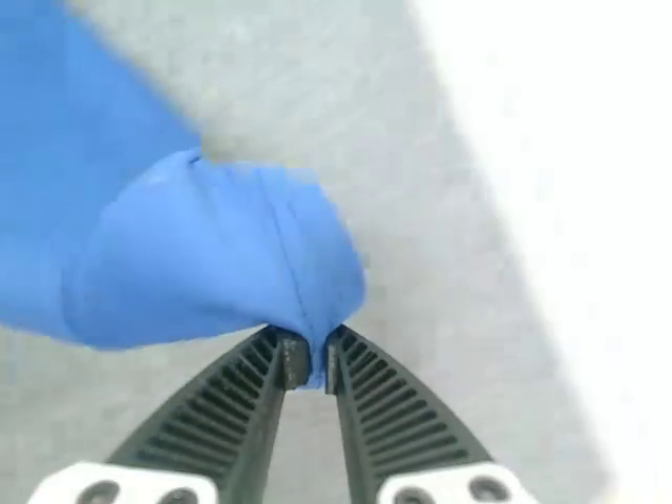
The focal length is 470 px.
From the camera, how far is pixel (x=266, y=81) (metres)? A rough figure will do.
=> 0.33m.
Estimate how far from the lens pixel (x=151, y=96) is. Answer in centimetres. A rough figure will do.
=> 28cm.
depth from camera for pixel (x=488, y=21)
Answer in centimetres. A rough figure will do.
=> 38cm.
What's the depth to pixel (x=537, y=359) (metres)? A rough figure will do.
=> 0.48m.
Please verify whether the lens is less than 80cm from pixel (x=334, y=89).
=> Yes.
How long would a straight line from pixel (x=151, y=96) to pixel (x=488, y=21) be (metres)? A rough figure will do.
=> 0.27m.
